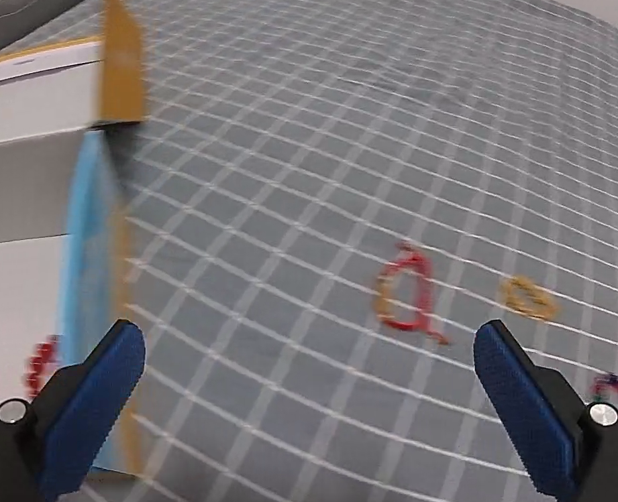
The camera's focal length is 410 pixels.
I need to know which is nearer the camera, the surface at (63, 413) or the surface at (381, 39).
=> The surface at (63, 413)
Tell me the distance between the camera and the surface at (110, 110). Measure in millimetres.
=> 300 millimeters
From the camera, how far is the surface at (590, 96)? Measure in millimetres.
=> 629 millimeters
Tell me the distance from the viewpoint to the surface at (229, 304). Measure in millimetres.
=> 330 millimeters
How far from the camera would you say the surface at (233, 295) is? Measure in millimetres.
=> 336 millimeters
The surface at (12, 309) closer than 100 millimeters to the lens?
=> No
